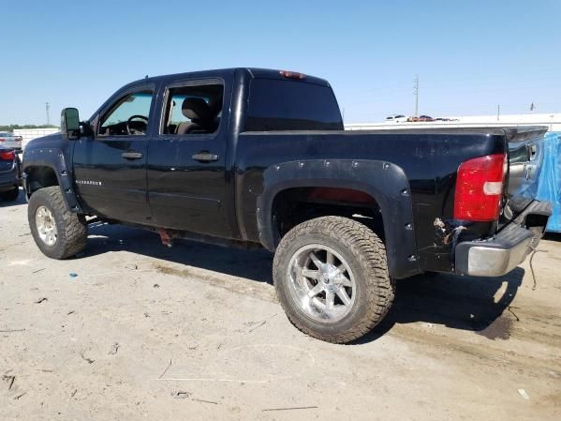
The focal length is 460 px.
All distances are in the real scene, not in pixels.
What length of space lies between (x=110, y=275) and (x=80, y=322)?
1.24m

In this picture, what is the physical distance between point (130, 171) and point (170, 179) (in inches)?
23.5

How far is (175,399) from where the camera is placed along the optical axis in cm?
263

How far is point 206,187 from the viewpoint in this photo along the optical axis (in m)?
3.80

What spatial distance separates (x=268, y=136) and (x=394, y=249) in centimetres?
126

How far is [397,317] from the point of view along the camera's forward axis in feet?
12.4

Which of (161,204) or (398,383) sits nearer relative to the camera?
(398,383)

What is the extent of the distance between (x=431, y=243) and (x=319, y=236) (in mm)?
765

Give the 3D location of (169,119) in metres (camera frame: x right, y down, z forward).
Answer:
(-1.05, -0.85, 4.28)

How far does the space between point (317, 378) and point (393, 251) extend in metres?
0.92

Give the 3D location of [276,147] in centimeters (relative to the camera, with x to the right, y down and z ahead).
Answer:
(-3, -46, 335)

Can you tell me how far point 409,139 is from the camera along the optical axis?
2753mm

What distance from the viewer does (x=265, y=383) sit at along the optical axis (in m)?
2.78

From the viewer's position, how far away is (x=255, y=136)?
3525mm

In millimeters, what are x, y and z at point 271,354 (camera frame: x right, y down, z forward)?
(-64, 987, 3138)

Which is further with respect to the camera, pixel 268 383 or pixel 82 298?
pixel 82 298

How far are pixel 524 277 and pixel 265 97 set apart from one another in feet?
10.5

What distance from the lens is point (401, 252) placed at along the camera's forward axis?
9.38 feet

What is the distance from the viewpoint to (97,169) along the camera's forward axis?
187 inches

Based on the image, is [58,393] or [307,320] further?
[307,320]

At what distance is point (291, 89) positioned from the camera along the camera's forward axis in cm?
435

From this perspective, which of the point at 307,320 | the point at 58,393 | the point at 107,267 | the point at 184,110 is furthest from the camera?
the point at 107,267

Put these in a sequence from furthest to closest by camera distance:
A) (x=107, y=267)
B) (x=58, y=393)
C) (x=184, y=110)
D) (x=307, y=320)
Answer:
(x=107, y=267)
(x=184, y=110)
(x=307, y=320)
(x=58, y=393)
